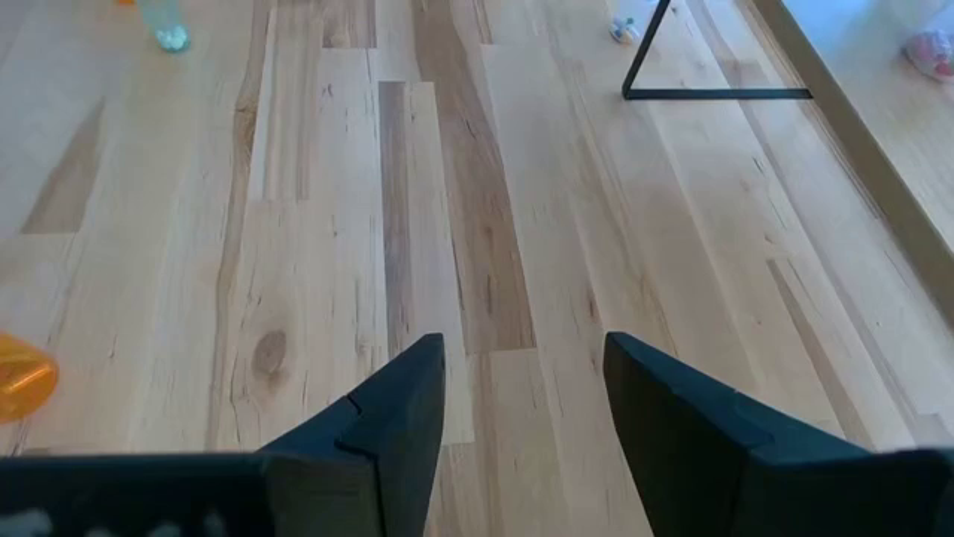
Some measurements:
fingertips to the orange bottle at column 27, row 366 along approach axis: 10.9 cm.
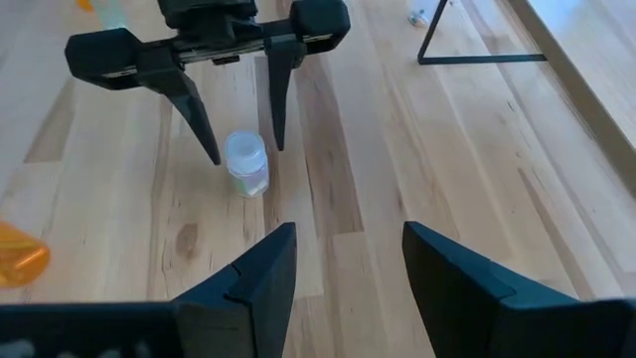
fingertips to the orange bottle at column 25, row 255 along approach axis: 10.7 cm.
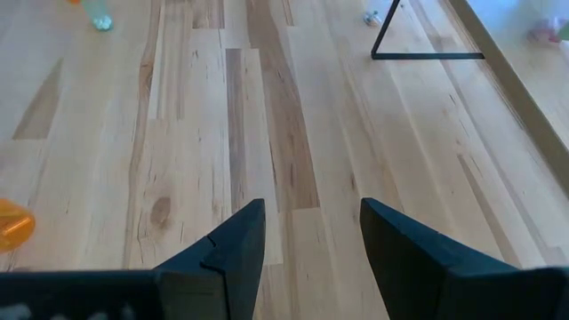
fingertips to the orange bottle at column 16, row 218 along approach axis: 11.0 cm.
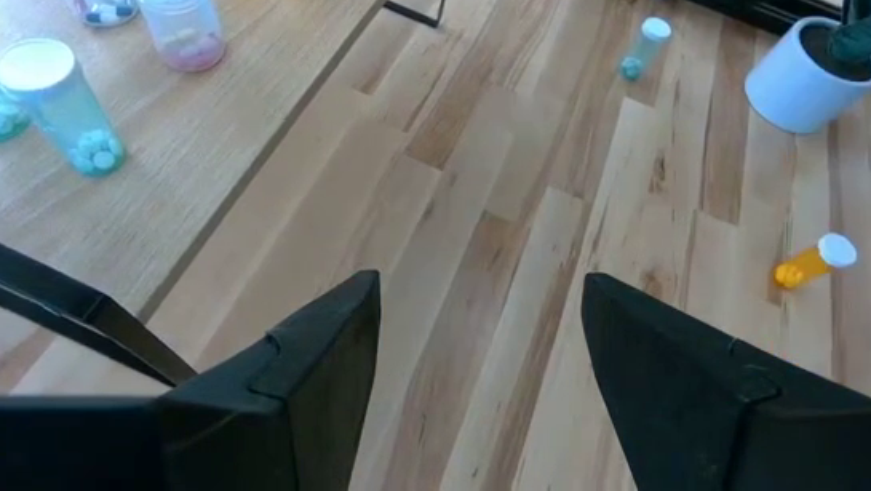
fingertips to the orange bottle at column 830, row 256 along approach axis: 26.6 cm.
